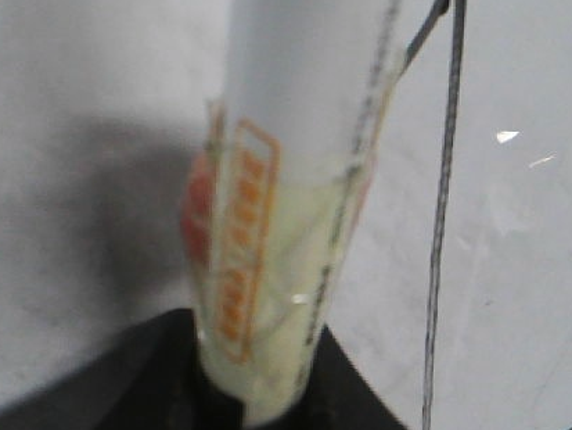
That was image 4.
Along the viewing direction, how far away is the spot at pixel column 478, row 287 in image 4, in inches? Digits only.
7.1
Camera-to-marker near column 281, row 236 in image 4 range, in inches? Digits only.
2.9
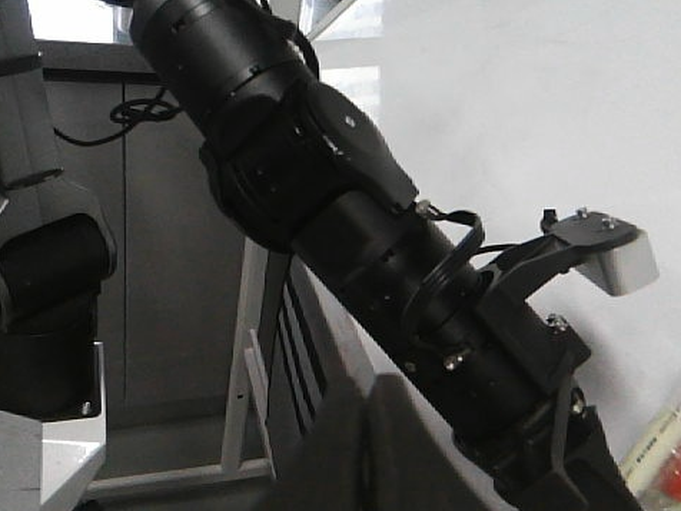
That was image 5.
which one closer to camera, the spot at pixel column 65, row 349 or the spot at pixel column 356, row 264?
spot at pixel column 356, row 264
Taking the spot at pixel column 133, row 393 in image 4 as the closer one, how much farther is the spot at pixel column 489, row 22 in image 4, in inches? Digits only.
2.2
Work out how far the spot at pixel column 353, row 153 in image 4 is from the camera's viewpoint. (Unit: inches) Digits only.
4.8
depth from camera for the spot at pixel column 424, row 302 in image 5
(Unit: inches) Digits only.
11.3
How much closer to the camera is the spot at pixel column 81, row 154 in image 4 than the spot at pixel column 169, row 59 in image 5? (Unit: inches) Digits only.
7.9
